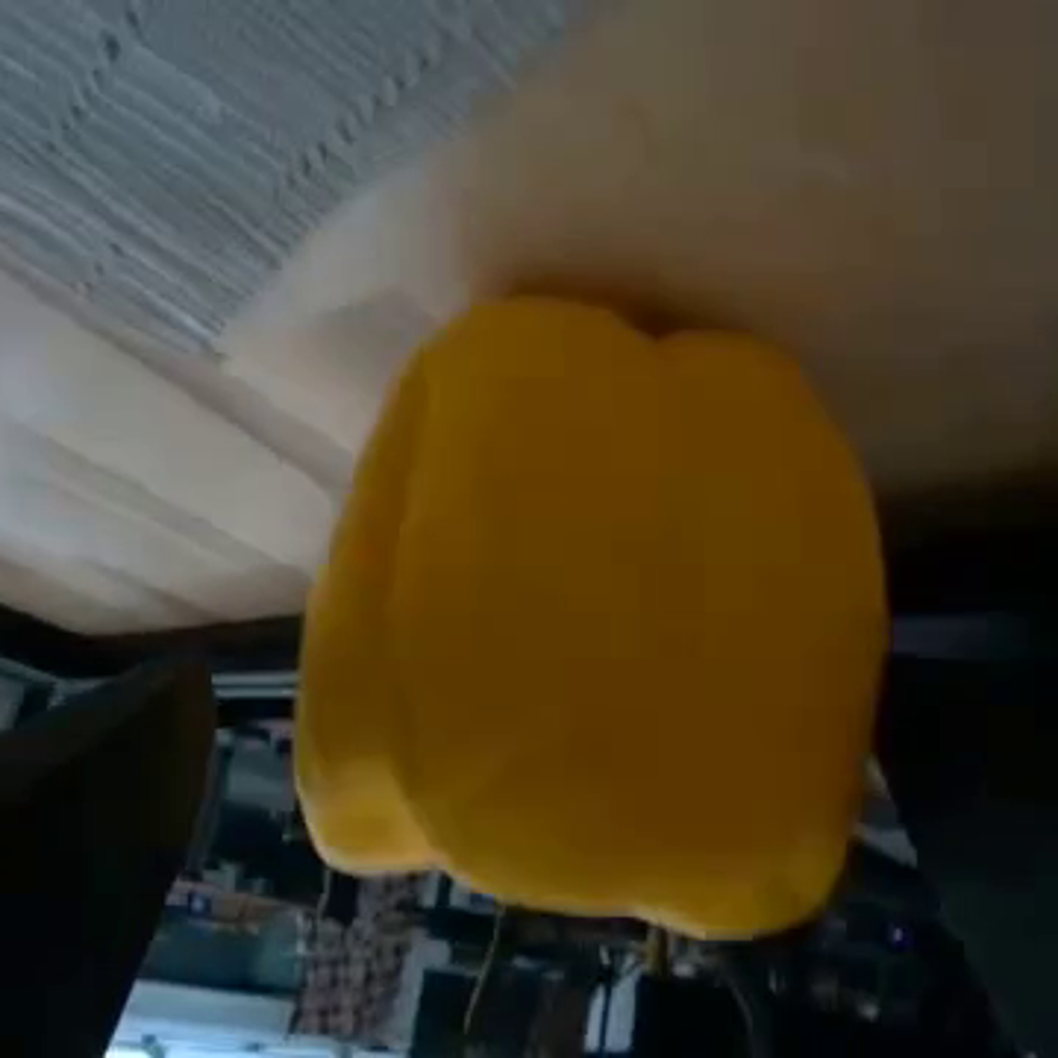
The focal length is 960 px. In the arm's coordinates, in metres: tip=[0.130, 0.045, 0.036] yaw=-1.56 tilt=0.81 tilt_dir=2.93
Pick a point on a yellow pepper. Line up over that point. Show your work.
Yellow pepper: pixel (589, 621)
Where the gripper would land: (564, 704)
Error right in the image ~ 0.001 m
Error up in the image ~ 0.009 m
Image right, in the arm's axes = (cos(yaw), sin(yaw)) = (cos(-1.56), sin(-1.56)) = (0.011, -1.000)
Image up, in the arm's axes = (-sin(yaw), cos(yaw)) = (1.000, 0.011)
Move = error right * image right + error up * image up = 0.001 * (0.011, -1.000) + 0.009 * (1.000, 0.011) = (0.009, -0.001) m
Goal = tip + move = (0.130, 0.045) + (0.009, -0.001) = (0.139, 0.044) m
Distance to move = sqrt(0.009**2 + (-0.001)**2) = 0.009 m
Already lined up (within 0.02 m)? 0.009 < 0.02, so yes
